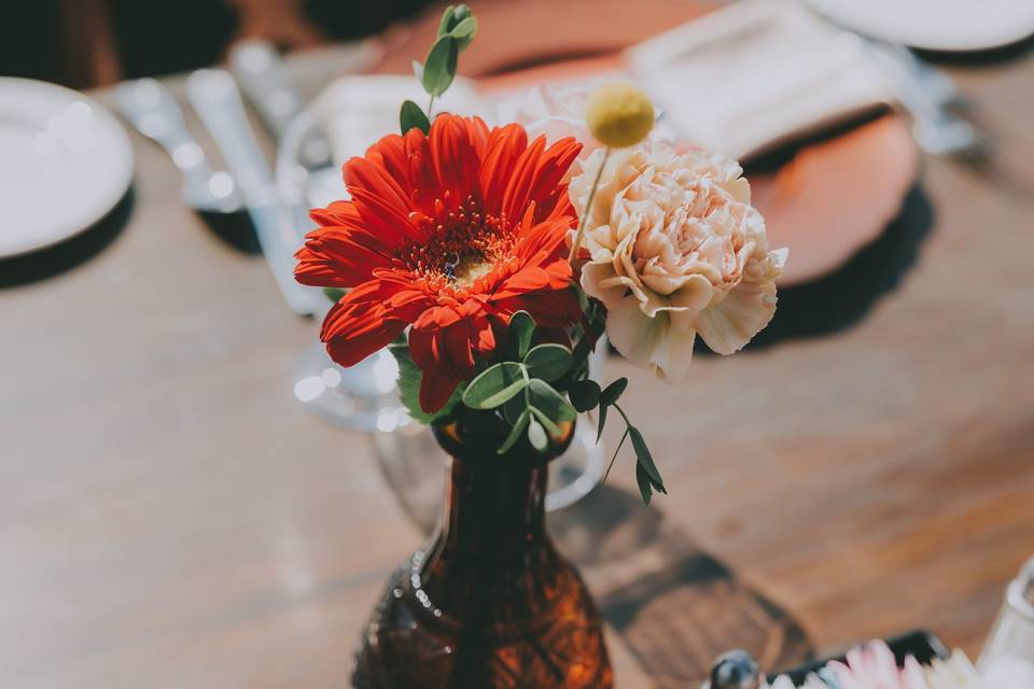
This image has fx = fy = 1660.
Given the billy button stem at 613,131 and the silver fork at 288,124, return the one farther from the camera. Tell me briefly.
The silver fork, I'd say.

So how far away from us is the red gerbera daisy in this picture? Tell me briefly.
Somewhere near 56.3cm.

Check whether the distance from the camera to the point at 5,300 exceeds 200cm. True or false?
false

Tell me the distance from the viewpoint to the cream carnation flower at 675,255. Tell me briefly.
Estimated at 53.1cm.

